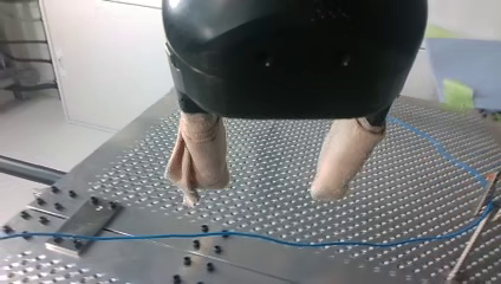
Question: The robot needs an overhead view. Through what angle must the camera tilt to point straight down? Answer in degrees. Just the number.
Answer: 59

